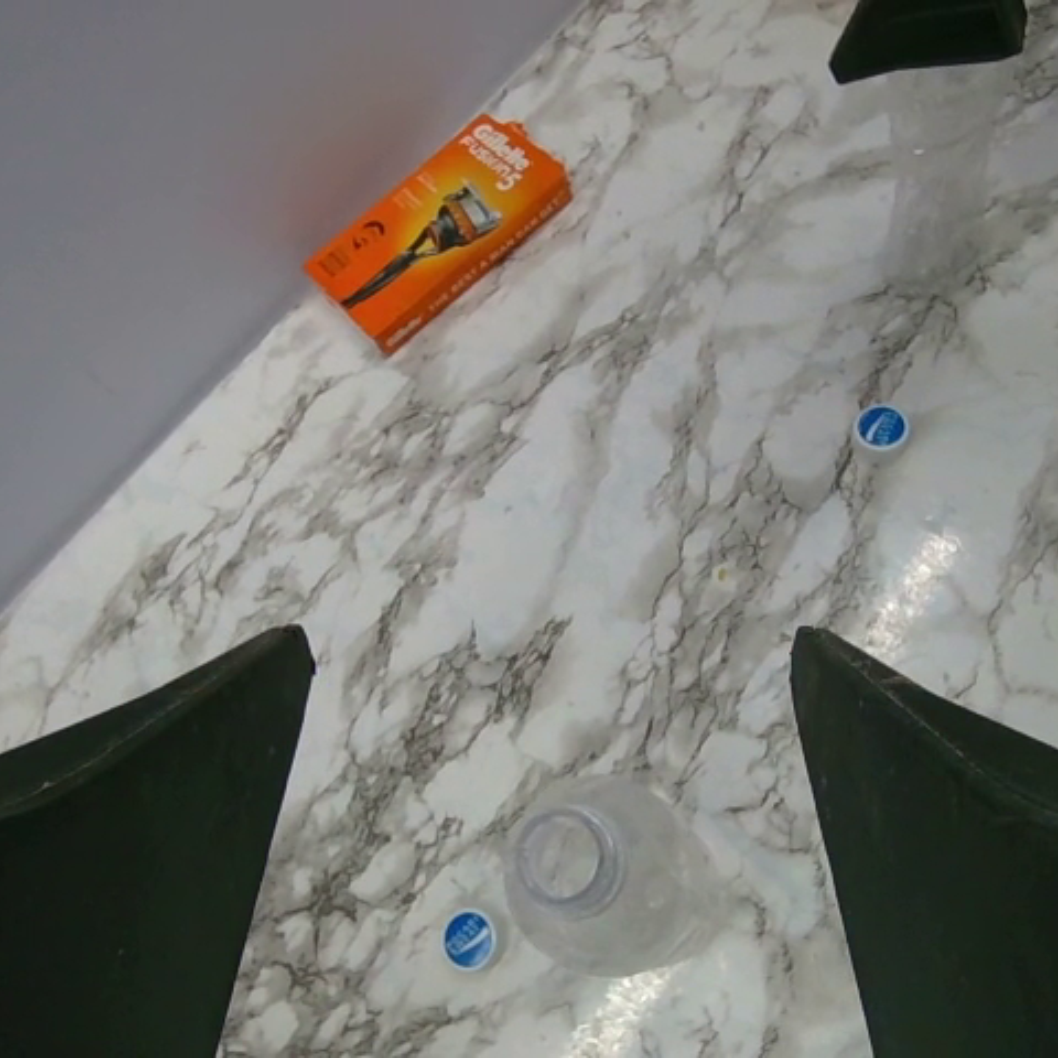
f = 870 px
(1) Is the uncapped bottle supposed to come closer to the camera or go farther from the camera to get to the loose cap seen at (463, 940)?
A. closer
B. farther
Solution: B
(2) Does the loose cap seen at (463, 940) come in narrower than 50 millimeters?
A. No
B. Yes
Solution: B
